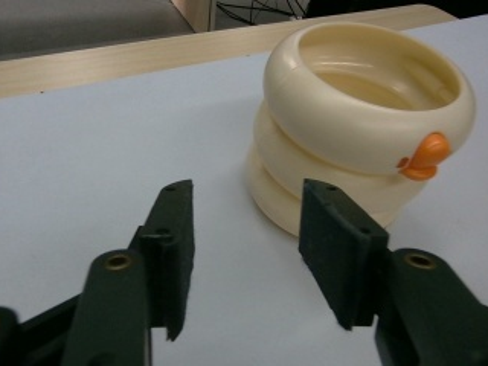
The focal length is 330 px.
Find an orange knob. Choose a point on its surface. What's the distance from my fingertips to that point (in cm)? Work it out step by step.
Where the fingertips would meet: at (249, 205), depth ≈ 11.4 cm
Orange knob: at (424, 156), depth ≈ 13.8 cm
Forward = object depth - fingertip depth = 13.8 - 11.4 = 2.4 cm
Right of the fingertips ≈ 7.6 cm
Down from the fingertips ≈ -1.9 cm
Straight-line distance = √(forward² + right² + down²) = √(2.4² + 7.6² + (-1.9)²) = 8.2 cm
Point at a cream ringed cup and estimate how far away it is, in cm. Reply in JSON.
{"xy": [359, 127], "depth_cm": 14.2}
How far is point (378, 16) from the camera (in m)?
0.488
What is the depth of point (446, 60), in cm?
17.0
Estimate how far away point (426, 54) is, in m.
0.178
